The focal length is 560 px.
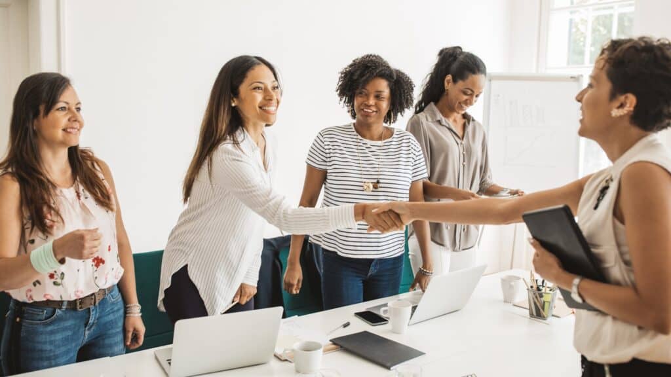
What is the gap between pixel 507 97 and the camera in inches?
177

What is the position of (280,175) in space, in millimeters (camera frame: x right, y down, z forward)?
(-381, -88, 3844)

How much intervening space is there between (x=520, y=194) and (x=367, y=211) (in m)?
0.94

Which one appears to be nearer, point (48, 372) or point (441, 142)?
point (48, 372)

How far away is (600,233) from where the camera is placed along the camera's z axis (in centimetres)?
118

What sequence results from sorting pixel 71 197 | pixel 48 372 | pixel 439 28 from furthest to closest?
pixel 439 28
pixel 71 197
pixel 48 372

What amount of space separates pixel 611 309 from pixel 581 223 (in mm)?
213

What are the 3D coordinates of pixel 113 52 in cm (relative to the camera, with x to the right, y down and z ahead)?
(-120, -74, 302)

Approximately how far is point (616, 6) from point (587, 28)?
1.00 ft

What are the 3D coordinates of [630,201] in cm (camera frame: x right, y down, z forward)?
(58, 3, 110)

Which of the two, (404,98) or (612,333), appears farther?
(404,98)

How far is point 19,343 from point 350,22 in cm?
317

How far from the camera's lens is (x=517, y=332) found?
1.85m

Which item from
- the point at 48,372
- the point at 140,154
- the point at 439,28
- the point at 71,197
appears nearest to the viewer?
the point at 48,372

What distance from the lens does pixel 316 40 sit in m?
3.95

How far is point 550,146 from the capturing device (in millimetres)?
4469

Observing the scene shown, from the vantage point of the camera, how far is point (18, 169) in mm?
1751

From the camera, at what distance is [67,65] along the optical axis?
2.85m

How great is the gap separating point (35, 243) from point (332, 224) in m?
0.95

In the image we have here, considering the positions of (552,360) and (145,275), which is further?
(145,275)

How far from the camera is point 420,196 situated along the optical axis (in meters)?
2.49

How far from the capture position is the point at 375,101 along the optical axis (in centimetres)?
241

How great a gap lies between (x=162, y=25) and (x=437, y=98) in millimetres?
1632
